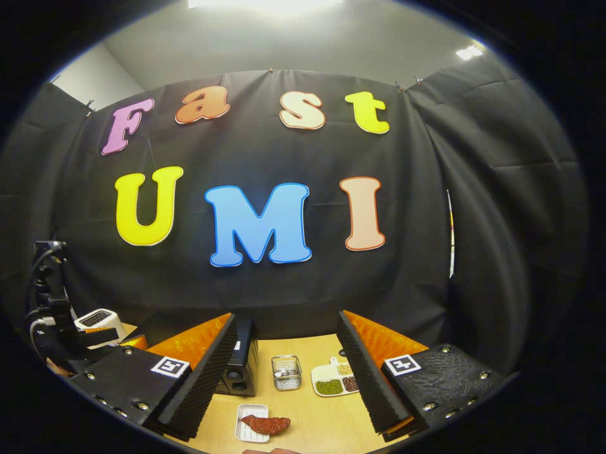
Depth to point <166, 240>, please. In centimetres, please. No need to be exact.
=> About 59 cm from the camera.
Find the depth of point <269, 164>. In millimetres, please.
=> It's about 667 mm away.
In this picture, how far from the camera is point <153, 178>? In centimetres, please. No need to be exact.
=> That's 57 cm.
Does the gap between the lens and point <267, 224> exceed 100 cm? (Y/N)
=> N
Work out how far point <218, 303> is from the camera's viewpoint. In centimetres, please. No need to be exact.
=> Close to 62 cm.
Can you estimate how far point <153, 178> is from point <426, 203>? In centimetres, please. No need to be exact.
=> roughly 108 cm
